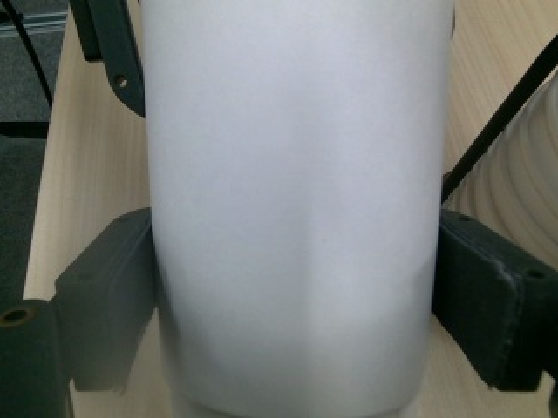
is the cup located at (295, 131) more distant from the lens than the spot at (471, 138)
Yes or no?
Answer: no
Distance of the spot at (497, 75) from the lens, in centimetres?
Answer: It's about 28 centimetres away.
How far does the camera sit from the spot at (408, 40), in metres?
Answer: Estimated at 0.07 metres.
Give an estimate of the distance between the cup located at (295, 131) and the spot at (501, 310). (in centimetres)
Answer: Looks like 5 centimetres.
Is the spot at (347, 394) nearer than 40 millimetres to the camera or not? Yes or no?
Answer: no
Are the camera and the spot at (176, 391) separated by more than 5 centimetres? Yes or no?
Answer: yes
